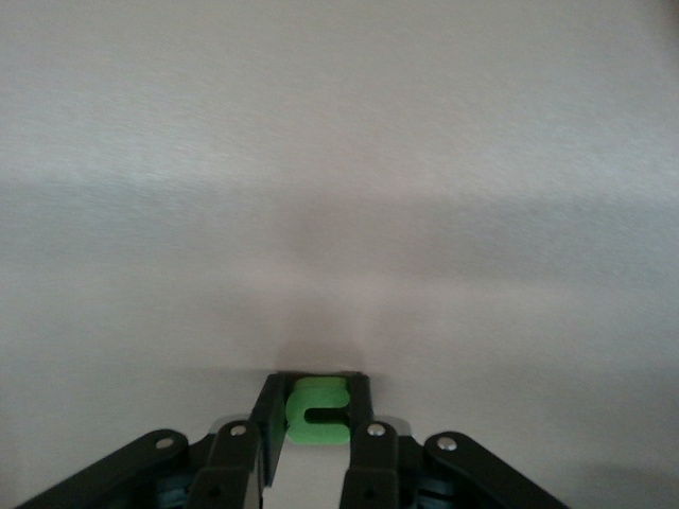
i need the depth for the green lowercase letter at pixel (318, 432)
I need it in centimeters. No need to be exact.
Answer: I'd estimate 14 centimeters.
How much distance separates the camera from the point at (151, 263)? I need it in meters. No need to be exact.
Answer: Somewhere near 0.15 meters.
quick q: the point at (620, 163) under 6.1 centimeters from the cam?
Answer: no
